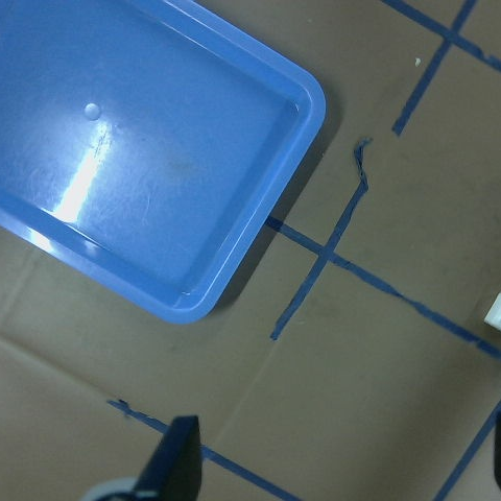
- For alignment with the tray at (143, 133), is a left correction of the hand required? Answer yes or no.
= yes
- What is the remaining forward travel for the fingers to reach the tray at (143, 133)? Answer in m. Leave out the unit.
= 0.321
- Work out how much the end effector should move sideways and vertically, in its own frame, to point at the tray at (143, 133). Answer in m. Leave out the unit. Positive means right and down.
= (-0.173, -0.143)
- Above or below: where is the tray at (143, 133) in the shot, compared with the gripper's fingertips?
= above
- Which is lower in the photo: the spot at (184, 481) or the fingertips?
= the spot at (184, 481)
